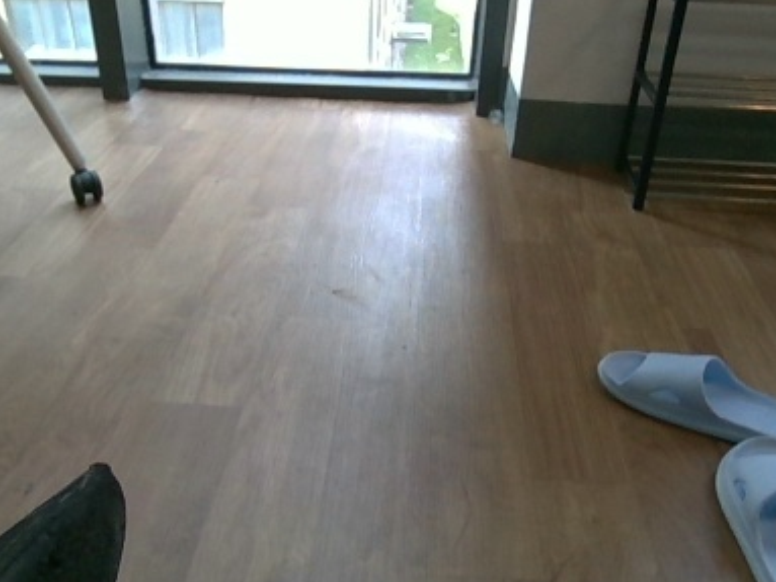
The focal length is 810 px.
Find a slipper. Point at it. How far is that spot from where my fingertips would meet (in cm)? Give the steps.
Where the fingertips would meet: at (442, 494), depth ~ 10.2 cm
Slipper: at (693, 392), depth ~ 85.2 cm
Forward = object depth - fingertip depth = 85.2 - 10.2 = 75.0 cm
Right of the fingertips ~ 33.1 cm
Down from the fingertips ~ 5.1 cm
Straight-line distance = sqrt(forward**2 + right**2 + down**2) = sqrt(75.0**2 + 33.1**2 + 5.1**2) = 82.1 cm
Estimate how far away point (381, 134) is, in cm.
165.4
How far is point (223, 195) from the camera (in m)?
1.385
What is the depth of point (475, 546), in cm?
73.6
